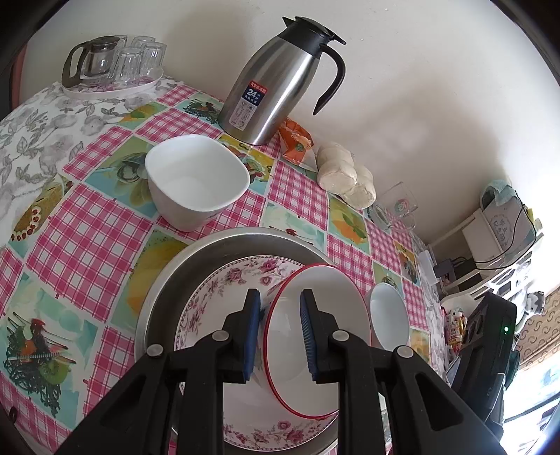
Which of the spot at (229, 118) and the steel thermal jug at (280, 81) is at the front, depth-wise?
The nearer one is the steel thermal jug at (280, 81).

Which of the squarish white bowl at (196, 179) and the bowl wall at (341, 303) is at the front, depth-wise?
The nearer one is the bowl wall.

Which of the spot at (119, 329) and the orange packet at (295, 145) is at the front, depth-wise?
The nearer one is the spot at (119, 329).

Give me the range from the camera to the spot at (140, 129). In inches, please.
Somewhere near 10.2 in.

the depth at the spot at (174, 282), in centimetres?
Its depth is about 14.1 cm.

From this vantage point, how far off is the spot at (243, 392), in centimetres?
That's 14.9 cm.

